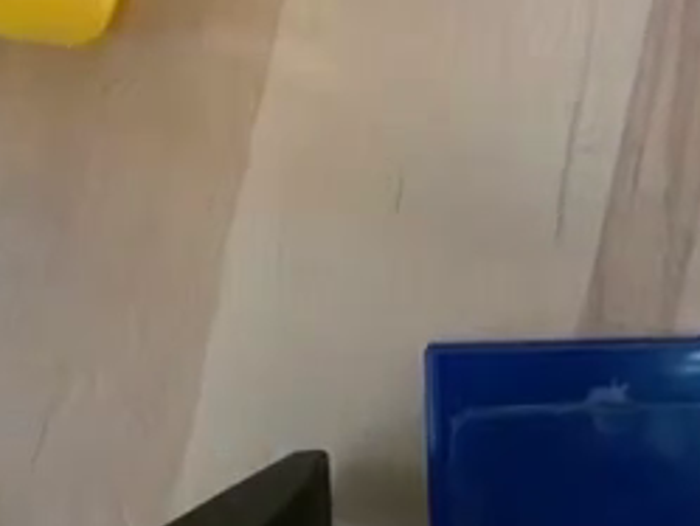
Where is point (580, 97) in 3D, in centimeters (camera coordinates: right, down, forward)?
(2.6, -1.9, 10.1)

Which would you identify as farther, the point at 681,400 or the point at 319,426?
the point at 319,426

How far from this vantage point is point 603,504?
0.269 ft

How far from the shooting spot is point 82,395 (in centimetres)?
11.0

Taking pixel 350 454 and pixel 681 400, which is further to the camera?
pixel 350 454

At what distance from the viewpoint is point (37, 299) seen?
0.111 meters

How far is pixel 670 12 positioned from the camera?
0.100 meters

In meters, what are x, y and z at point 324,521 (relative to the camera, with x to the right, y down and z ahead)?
(-0.003, 0.029, 0.102)

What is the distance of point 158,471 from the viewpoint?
0.109 m

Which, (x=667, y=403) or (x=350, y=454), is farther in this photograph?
(x=350, y=454)

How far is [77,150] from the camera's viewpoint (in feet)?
0.364

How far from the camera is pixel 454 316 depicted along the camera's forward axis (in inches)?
4.06

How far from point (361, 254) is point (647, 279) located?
0.033m

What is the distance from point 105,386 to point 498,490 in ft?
0.164

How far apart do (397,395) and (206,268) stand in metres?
0.026

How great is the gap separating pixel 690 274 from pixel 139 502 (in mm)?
69

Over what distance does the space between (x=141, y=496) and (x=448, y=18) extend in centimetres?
6.5

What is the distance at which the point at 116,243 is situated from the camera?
0.110 m

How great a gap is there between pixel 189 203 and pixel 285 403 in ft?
0.083

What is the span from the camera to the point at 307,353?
106 mm

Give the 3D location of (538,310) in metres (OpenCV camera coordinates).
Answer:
(0.021, 0.005, 0.101)
